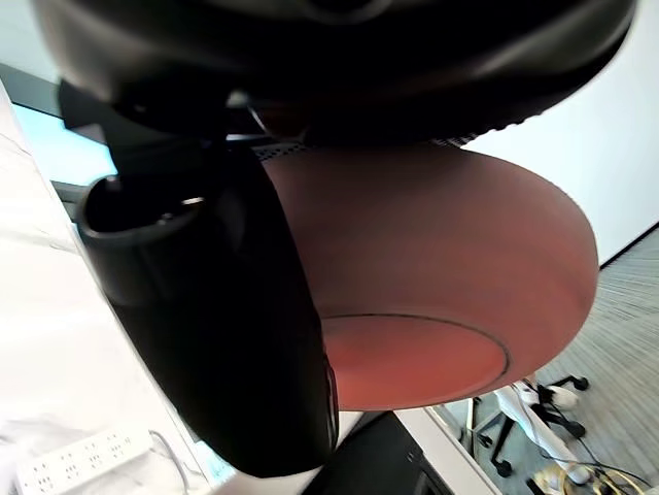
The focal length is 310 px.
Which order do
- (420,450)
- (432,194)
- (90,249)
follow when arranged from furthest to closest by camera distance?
(420,450) > (432,194) > (90,249)

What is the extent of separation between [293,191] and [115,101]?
0.038 metres

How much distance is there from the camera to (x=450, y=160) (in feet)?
0.251

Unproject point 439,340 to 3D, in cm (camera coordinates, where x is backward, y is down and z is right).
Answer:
(-9.6, 2.7, 3.2)

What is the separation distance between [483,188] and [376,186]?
0.085 ft

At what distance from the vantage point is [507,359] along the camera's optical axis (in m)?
0.108

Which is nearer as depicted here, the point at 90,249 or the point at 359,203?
the point at 90,249

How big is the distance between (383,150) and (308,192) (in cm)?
2.3

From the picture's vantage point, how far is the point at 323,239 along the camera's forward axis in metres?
0.077

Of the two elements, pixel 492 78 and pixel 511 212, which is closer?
pixel 492 78

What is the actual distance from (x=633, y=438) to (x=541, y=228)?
1.506 meters

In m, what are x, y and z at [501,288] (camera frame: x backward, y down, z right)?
(-0.081, 0.009, 0.043)

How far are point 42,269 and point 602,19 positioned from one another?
91.9 cm

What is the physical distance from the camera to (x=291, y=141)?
0.070m

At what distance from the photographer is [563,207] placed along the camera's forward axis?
0.295 ft

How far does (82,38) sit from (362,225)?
59 millimetres

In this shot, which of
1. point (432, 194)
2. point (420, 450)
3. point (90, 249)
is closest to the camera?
point (90, 249)

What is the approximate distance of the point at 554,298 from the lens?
0.302ft

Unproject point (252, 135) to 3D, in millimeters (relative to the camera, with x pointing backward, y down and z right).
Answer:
(-67, -25, -17)

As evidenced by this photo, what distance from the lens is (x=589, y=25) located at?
0.037 m

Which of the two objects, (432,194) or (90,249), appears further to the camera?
(432,194)

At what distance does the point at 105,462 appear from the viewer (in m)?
0.578

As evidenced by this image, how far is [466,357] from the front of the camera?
10.4 centimetres
